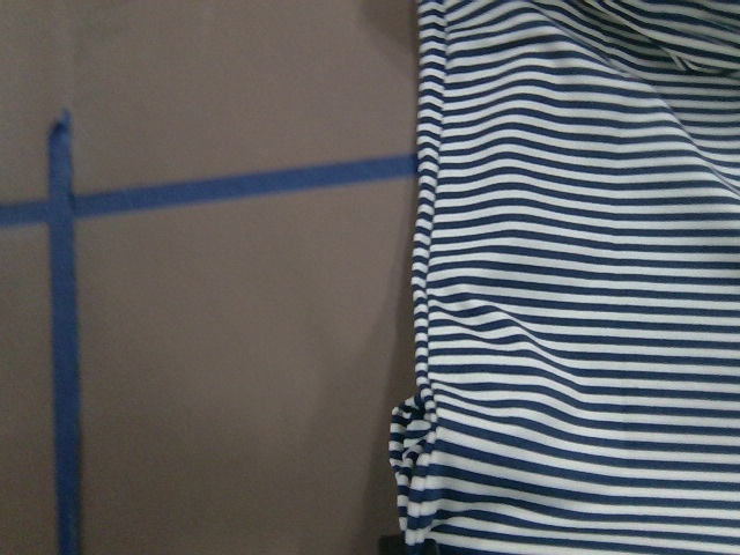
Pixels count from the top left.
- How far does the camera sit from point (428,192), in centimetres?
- 22.7 cm
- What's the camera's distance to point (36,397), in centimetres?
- 20.7 cm
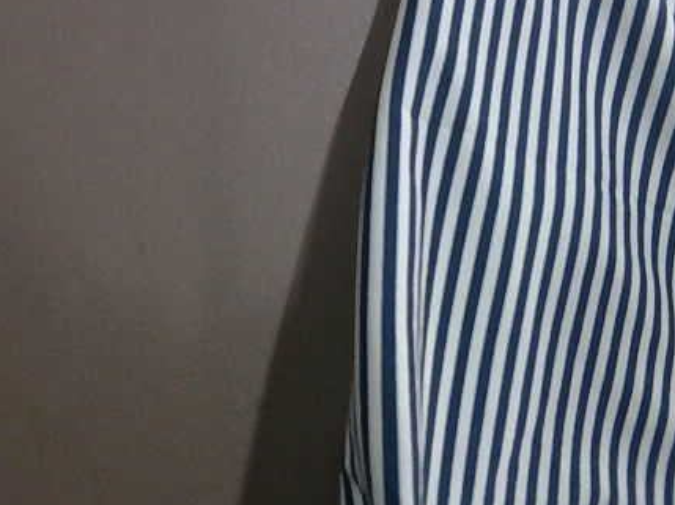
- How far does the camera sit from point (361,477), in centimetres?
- 15.5 cm
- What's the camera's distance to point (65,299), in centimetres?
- 15.8 cm
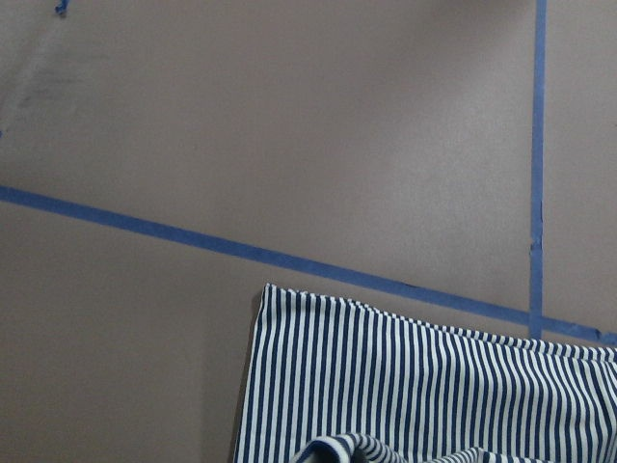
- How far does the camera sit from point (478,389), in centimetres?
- 29.1 cm
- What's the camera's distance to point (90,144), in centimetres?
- 31.8 cm
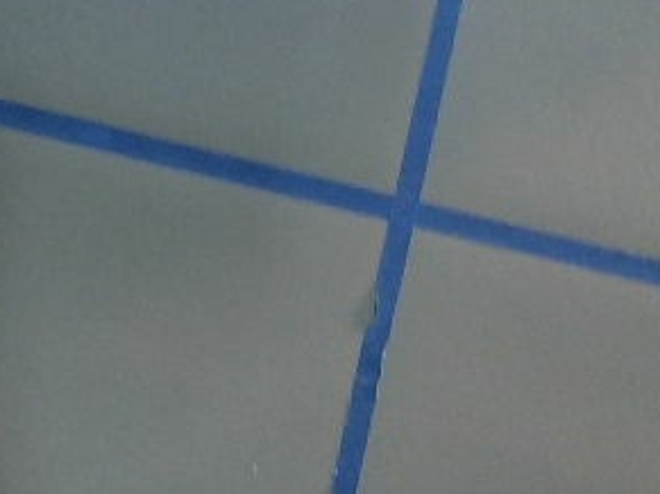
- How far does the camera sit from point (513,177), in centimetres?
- 41.6 cm
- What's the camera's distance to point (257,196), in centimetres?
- 39.5 cm
